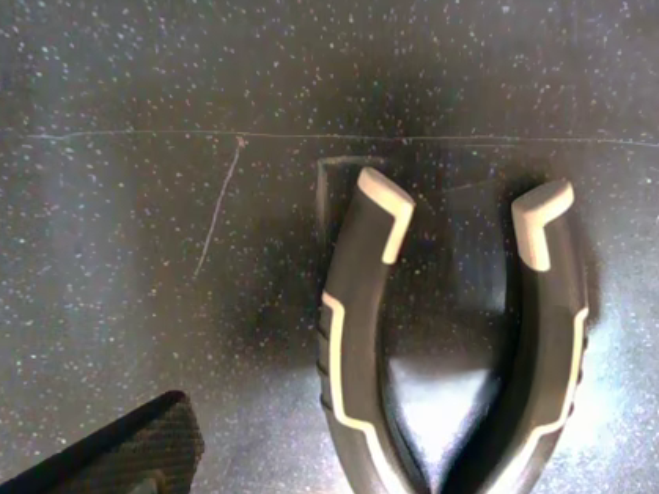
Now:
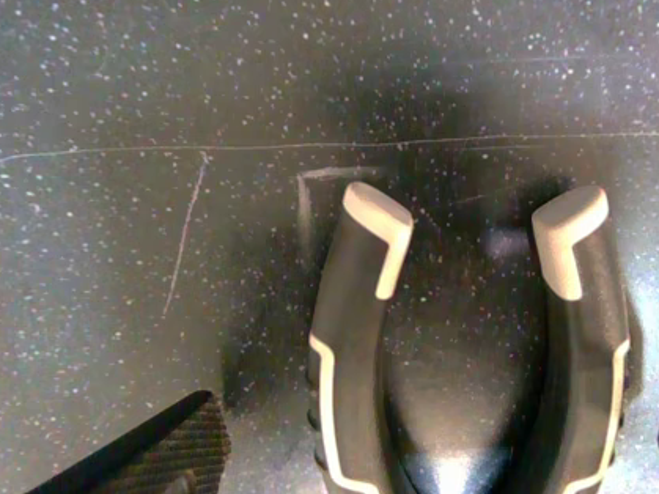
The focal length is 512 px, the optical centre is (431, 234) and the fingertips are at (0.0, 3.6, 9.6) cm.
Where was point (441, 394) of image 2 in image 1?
[429, 354]
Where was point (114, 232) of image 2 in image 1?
[157, 201]
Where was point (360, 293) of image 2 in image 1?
[369, 258]
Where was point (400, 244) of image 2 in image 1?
[404, 218]
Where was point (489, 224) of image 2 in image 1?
[476, 210]
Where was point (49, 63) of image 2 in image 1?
[116, 57]
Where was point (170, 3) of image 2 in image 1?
[222, 13]
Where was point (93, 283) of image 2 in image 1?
[136, 246]
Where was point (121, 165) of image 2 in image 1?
[169, 145]
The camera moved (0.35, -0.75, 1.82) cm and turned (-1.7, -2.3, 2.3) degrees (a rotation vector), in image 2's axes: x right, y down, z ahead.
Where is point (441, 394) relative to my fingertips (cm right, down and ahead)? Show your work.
Match in image 1: (429, 354)
Lens distortion: small
Without the rotation = (429, 354) rotated by (1.7, 2.3, -2.3) degrees = (454, 338)
Shift in y = 338 − 394 = -56 px
Pixels from centre = 338 − 234 = 104 px
Depth = (focal length × move down − pixels from centre × move ahead) / shift = (512 × (-0.75) − 104 × 1.82) / (-56) = (-384 − 189.28) / (-56) = -573.28 / (-56) = 10.2 cm
Right of the camera = (x − centre x) × depth / focal length = (441 − 431) × 10.2 / 512 = 0.2 cm
Down from the camera = (y − centre y) × depth / focal length = (394 − 234) × 10.2 / 512 = 3.2 cm
From the fingertips = (right, down, depth) − fingertips = (0.2, 3.2, 10.2) − (0.0, 3.6, 9.6) = (0.2, -0.4, 0.6) cm
Between the fingers? maybe
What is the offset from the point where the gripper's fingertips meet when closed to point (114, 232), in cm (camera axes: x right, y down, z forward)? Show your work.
Match in image 1: (157, 201)
Lens distortion: small
Without the rotation = (157, 201) rotated by (1.7, 2.3, -2.3) degrees = (181, 197)
Shift in x = 181 − 114 = 67 px
Pixels from centre = 181 − 431 = -250 px
Depth = (focal length × move right − pixels from centre × move ahead) / shift = (512 × 0.35 − (-250) × 1.82) / 67 = (179.2 − (-455)) / 67 = 634.2 / 67 = 9.5 cm
Right of the camera = (x − centre x) × depth / focal length = (114 − 431) × 9.5 / 512 = -5.9 cm
Down from the camera = (y − centre y) × depth / focal length = (232 − 234) × 9.5 / 512 = 0.0 cm
From the fingertips = (right, down, depth) − fingertips = (-5.9, 0.0, 9.5) − (0.0, 3.6, 9.6) = (-5.9, -3.6, -0.1) cm
Between the fingers? no
